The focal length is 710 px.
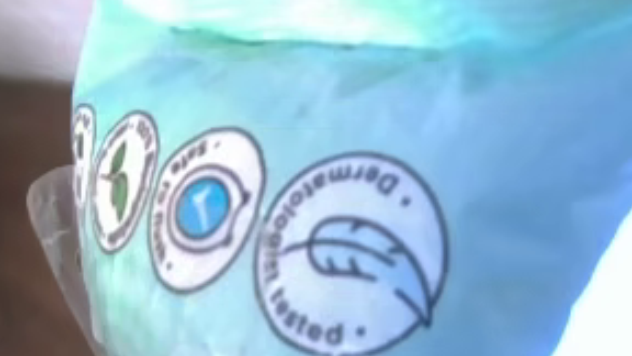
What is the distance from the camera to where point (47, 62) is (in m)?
0.538

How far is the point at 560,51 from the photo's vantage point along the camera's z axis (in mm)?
78

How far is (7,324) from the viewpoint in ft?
1.454

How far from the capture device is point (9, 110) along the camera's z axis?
0.585 metres

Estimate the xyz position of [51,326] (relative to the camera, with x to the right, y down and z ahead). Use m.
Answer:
(-0.161, 0.090, 0.415)

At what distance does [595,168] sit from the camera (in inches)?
2.80

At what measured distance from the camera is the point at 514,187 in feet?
0.228

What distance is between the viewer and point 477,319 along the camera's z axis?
0.213 ft

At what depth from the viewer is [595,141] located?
0.237 ft

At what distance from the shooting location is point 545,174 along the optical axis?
0.070m
